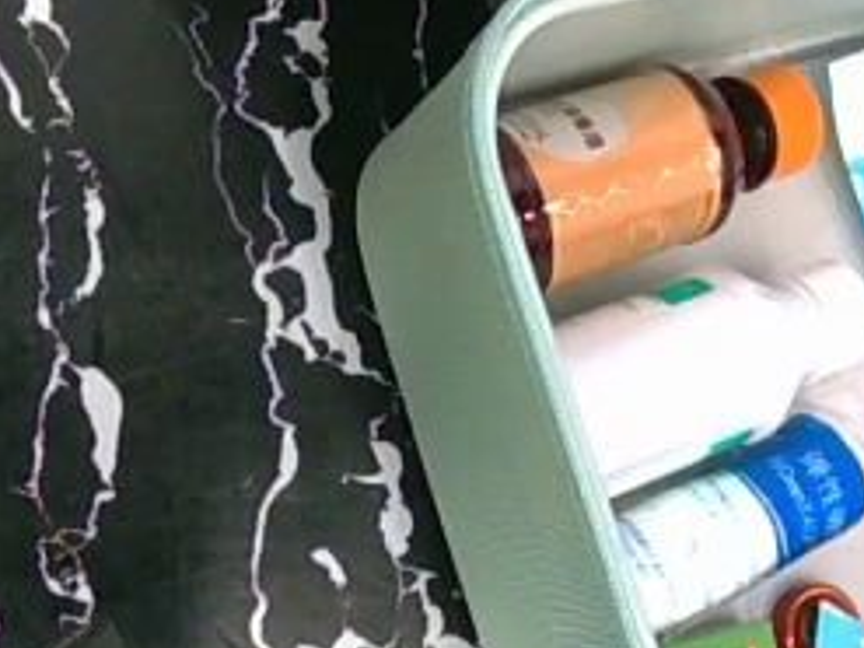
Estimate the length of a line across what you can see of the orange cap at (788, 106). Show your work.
Physical size ≈ 2.6 cm
Endpoints: (777, 69), (806, 166)
Apparent size = √((806 - 777)² + (166 - 69)²) = 101 px
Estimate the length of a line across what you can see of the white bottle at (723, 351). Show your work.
Physical size ≈ 4.2 cm
Endpoints: (695, 273), (755, 438)
Apparent size = √((755 - 695)² + (438 - 273)²) = 176 px
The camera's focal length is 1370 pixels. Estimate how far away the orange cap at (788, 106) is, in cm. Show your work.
Depth = focal length · physical size / apparent size = 1370 · 2.6 / 101 = 35.3 cm
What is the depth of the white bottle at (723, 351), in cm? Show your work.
Depth = focal length · physical size / apparent size = 1370 · 4.2 / 176 = 32.7 cm
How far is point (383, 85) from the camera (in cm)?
34.9
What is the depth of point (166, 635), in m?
0.32
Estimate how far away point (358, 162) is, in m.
0.34
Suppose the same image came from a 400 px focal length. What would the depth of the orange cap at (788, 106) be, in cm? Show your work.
Depth = focal length · physical size / apparent size = 400 · 2.6 / 101 = 10.3 cm
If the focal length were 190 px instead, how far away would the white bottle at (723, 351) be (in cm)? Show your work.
Depth = focal length · physical size / apparent size = 190 · 4.2 / 176 = 4.5 cm
